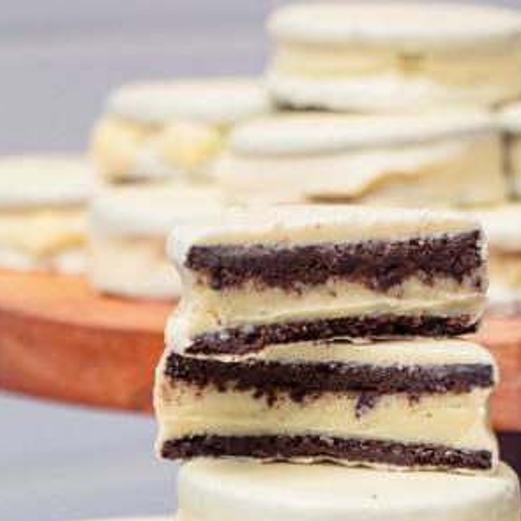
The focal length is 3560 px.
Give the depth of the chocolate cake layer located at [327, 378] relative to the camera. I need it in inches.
27.9 in
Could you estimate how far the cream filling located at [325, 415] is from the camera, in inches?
28.0 in
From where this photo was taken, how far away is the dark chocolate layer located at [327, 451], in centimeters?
71.5 cm
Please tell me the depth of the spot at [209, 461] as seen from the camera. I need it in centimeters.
71.0 cm
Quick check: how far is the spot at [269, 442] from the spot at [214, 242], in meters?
0.042 m
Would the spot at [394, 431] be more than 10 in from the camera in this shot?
yep
